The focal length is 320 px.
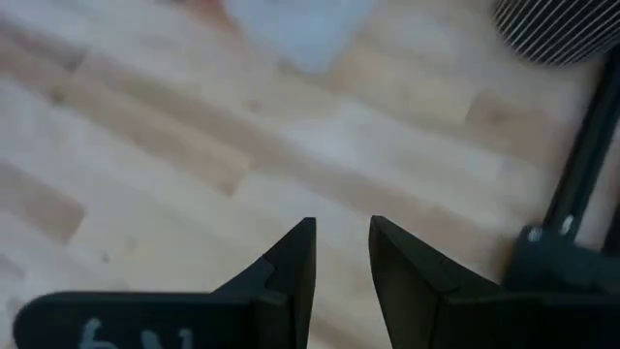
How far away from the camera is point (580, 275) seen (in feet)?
0.890

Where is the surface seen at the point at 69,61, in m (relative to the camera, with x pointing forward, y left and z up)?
(0.400, 0.316, 0.148)

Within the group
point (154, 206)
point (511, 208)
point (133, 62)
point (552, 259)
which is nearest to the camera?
point (552, 259)

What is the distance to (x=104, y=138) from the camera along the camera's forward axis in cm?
37.3

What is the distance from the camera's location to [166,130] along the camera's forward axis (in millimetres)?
367

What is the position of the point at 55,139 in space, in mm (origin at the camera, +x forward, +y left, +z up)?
(379, 315, 45)

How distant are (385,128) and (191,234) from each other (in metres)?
0.240

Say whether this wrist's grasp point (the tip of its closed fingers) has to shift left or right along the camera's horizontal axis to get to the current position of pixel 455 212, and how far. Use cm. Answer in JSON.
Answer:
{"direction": "right", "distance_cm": 13.5}

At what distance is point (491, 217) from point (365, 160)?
13.9 cm

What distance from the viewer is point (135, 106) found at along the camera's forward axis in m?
0.378

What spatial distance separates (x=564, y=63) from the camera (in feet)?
1.057

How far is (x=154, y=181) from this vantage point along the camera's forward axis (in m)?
0.355

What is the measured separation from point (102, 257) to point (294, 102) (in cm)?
27.4

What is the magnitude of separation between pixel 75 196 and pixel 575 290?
518 mm

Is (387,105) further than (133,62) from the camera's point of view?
No

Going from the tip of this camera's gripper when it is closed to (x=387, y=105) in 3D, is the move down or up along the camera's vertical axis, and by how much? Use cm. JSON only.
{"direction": "up", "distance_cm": 9.8}

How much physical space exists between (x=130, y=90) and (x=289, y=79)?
198 millimetres

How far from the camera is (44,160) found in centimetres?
37.4

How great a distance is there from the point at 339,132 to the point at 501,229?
192 mm

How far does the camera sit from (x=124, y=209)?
1.152 ft

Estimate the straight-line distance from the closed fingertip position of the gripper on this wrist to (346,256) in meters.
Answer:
0.221

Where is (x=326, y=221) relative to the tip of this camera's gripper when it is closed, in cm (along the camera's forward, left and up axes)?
(22.0, -0.4, -2.9)

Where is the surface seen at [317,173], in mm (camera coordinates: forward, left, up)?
(340, -4, 4)

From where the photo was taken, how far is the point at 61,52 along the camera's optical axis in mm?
404

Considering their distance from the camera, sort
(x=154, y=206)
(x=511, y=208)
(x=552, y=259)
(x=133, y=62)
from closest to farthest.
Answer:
(x=552, y=259) < (x=511, y=208) < (x=154, y=206) < (x=133, y=62)

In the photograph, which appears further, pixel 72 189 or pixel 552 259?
pixel 72 189
